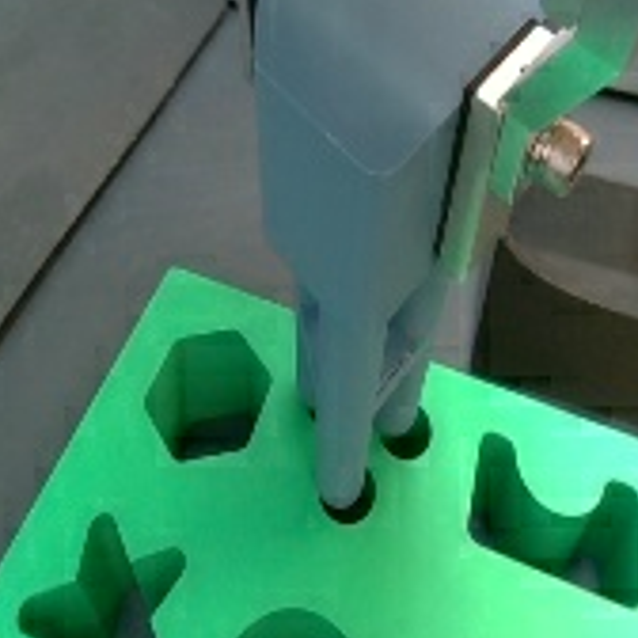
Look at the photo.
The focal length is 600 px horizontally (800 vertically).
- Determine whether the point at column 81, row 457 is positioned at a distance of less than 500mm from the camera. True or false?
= True
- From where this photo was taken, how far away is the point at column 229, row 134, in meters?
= 0.419
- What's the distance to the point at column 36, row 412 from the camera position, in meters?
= 0.304
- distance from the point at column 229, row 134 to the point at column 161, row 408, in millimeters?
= 200
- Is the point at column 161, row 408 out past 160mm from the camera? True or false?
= True
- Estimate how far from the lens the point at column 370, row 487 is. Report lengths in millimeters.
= 236
